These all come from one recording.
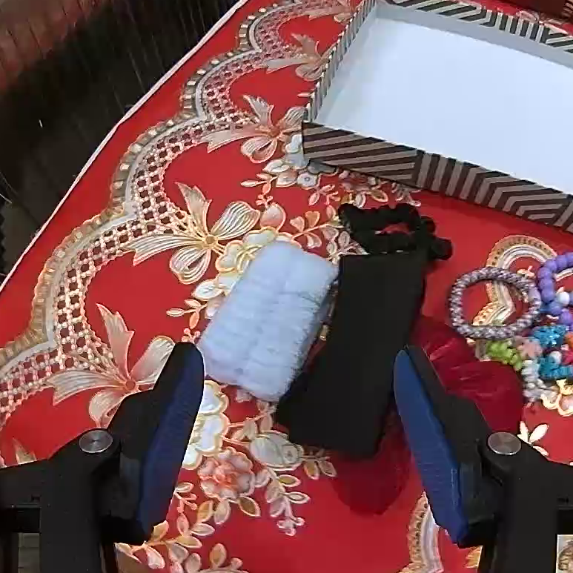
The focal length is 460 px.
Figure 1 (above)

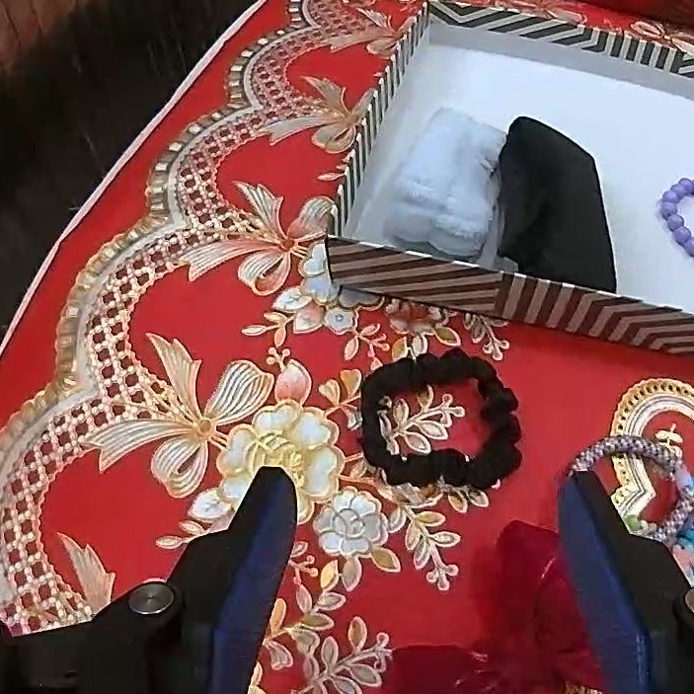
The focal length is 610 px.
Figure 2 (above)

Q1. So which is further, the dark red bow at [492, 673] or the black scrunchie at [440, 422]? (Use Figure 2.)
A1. black scrunchie

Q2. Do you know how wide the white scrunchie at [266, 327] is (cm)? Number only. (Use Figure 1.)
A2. 4.9

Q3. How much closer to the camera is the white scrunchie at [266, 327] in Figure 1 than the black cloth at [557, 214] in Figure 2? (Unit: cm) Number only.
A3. 3.9

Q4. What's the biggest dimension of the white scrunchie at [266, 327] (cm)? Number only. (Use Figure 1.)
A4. 7.9

